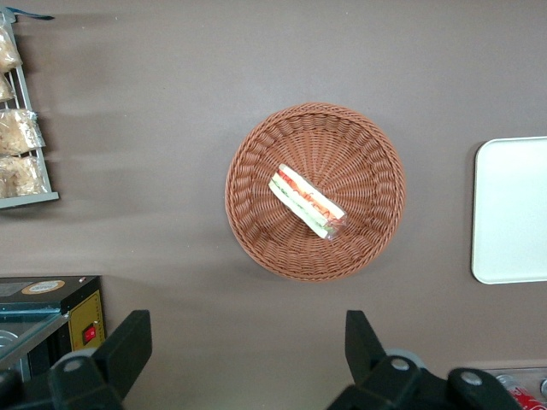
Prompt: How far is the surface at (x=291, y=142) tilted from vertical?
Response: Approximately 85 degrees.

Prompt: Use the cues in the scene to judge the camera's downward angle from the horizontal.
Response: Approximately 82 degrees.

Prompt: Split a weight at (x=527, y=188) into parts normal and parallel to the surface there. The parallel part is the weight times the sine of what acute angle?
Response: Approximately 0 degrees.

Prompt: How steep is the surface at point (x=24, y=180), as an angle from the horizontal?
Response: Approximately 17 degrees.

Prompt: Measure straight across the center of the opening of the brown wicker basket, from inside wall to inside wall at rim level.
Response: Approximately 27.7 cm.

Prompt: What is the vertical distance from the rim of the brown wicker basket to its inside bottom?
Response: Approximately 4.6 cm.

